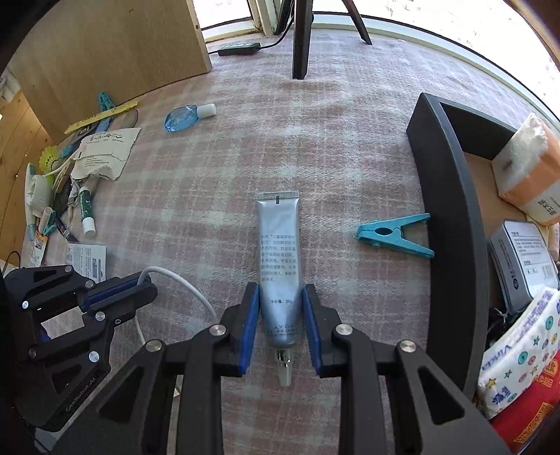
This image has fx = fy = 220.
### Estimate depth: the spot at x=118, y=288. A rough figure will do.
11 centimeters from the camera.

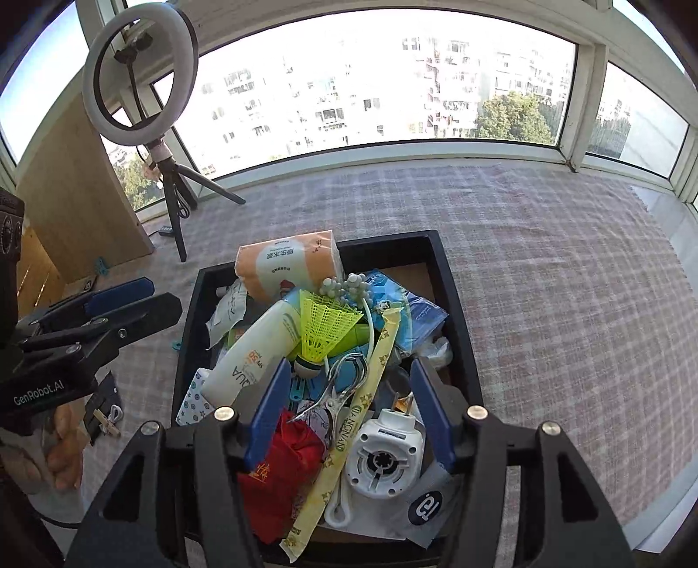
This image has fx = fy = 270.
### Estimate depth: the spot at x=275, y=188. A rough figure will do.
49 centimeters from the camera.

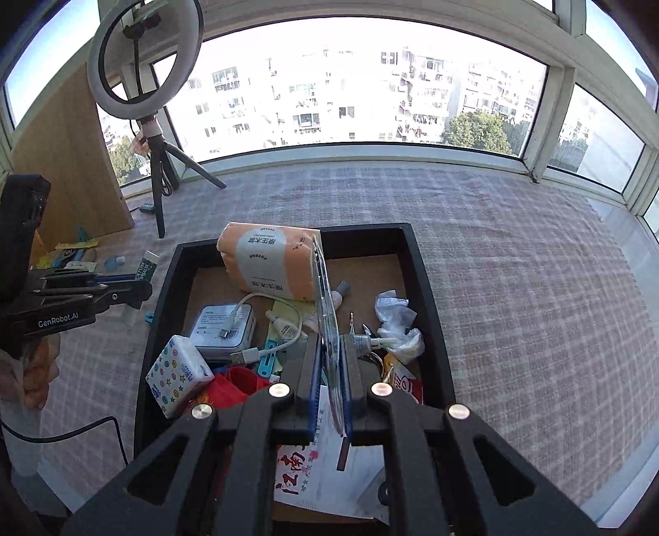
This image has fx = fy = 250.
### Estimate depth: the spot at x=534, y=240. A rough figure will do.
35 centimeters from the camera.

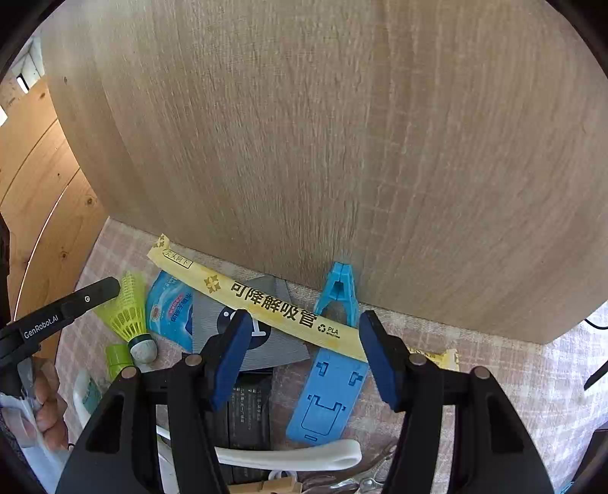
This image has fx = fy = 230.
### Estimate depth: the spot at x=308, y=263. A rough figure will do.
15 centimeters from the camera.

